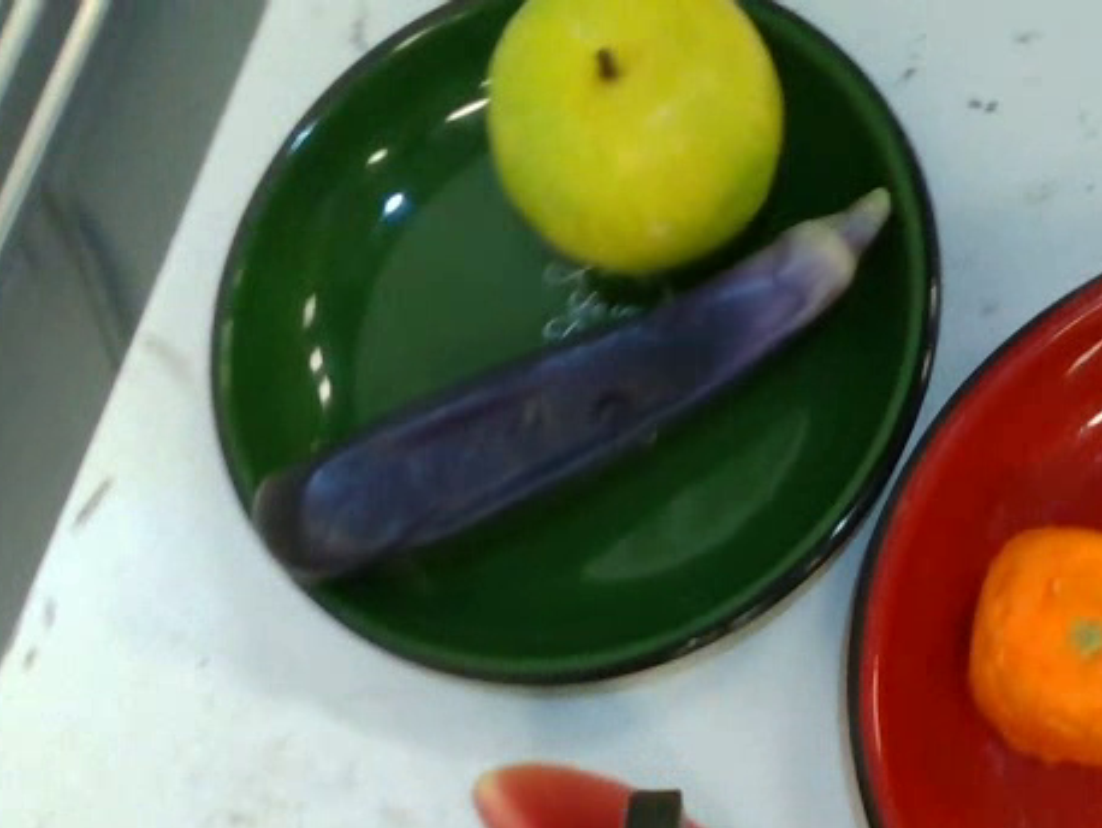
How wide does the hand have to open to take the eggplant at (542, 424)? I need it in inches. 1.4
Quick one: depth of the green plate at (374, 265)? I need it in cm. 47.4
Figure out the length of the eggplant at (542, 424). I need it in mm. 180
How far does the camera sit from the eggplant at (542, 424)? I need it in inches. 16.1
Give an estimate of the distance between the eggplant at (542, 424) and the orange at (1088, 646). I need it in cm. 16.3
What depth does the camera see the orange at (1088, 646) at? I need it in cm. 35.0
